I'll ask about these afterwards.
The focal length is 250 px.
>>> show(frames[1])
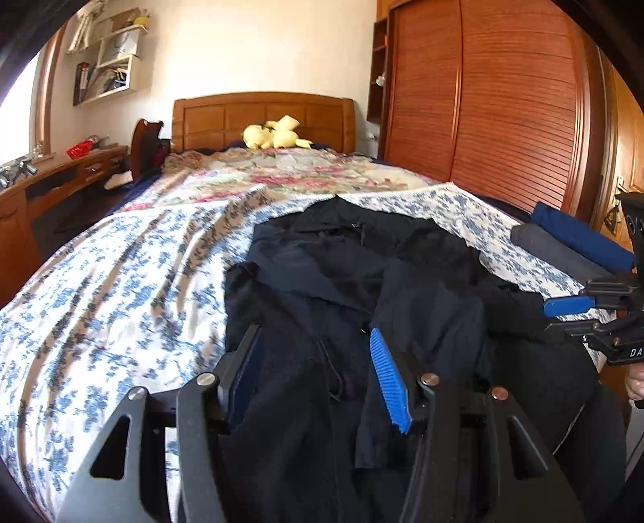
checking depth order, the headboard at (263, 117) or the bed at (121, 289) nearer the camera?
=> the bed
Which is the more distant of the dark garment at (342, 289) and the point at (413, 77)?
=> the point at (413, 77)
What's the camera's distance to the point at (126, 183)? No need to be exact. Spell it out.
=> one thousand forty-eight millimetres
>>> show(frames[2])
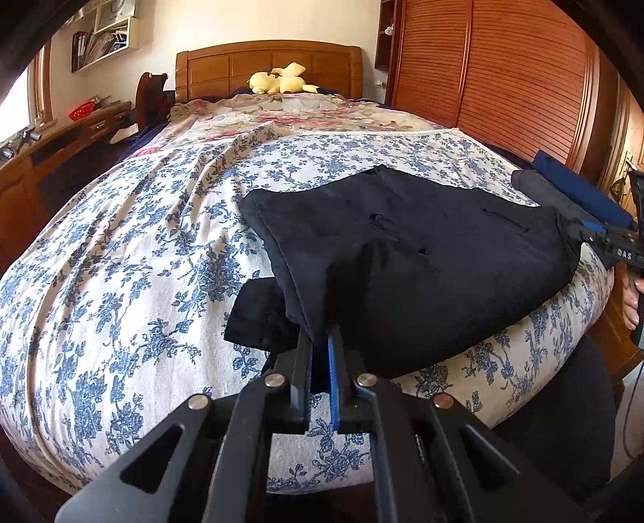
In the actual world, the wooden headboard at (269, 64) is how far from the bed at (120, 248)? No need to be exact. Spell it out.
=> one thousand eight hundred twelve millimetres
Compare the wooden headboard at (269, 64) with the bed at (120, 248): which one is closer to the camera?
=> the bed
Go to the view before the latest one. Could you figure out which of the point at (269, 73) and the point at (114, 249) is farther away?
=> the point at (269, 73)
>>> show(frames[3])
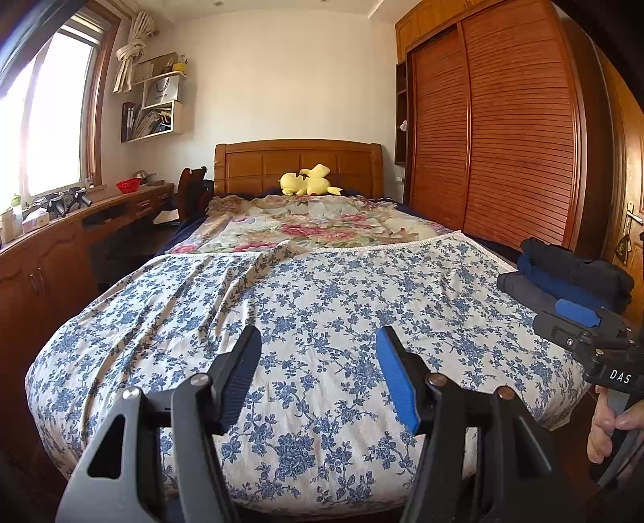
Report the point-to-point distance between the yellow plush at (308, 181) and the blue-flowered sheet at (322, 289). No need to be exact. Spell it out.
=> one thousand three hundred sixty-nine millimetres
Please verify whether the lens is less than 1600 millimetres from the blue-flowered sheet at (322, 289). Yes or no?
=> yes
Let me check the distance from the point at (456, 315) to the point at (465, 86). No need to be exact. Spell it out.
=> one thousand three hundred millimetres
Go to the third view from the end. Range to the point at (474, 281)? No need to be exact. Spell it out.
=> three hundred forty-two millimetres
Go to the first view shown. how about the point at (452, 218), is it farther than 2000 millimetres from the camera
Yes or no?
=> no
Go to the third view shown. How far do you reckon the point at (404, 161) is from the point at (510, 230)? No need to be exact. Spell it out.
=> one thousand three hundred sixty-six millimetres
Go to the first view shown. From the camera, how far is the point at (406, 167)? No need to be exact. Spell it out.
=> one thousand four hundred seventy-nine millimetres
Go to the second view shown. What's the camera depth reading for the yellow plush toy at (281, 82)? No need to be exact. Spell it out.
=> one thousand three hundred seventeen millimetres
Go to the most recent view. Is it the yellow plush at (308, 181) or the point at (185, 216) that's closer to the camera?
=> the point at (185, 216)
